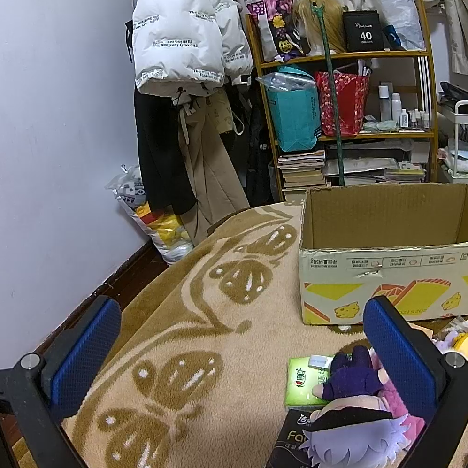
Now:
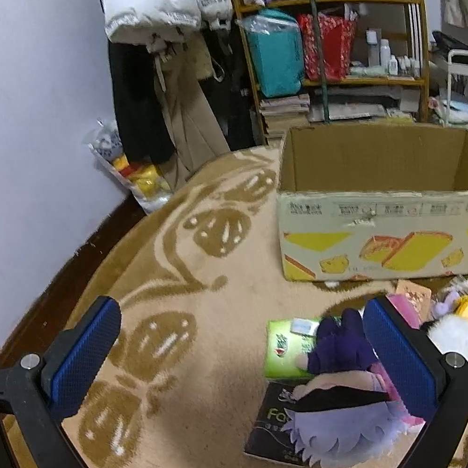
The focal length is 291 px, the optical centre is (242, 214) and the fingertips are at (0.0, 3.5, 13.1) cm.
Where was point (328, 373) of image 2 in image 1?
[341, 398]
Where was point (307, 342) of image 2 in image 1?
[322, 374]
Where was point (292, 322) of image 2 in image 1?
[310, 358]
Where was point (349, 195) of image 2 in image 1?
[359, 251]
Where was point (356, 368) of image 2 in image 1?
[365, 393]
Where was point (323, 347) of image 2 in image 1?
[336, 377]
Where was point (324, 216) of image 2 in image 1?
[339, 269]
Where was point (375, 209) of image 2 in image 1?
[382, 262]
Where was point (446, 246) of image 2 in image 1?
[444, 291]
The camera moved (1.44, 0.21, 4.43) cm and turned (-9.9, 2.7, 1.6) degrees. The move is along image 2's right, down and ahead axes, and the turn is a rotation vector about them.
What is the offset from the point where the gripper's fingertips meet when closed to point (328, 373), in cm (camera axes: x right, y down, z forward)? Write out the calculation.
Same point in image 1: (341, 398)
Lens distortion: too large to triangulate
Depth by eye ≈ 16.8 cm
Right of the camera ≈ 5.8 cm
Down from the camera ≈ 10.7 cm
Offset = (right, down, depth) − fingertips = (5.8, 10.7, 16.8) − (0.0, 3.5, 13.1) = (5.8, 7.2, 3.7) cm
Between the fingers? no
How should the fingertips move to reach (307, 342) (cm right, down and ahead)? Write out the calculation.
Same point in image 1: (322, 374)
Lens distortion: too large to triangulate
Depth by eye ≈ 21.3 cm
Right of the camera ≈ 5.2 cm
Down from the camera ≈ 10.2 cm
Offset = (right, down, depth) − fingertips = (5.2, 10.2, 21.3) − (0.0, 3.5, 13.1) = (5.2, 6.7, 8.2) cm
Between the fingers? no
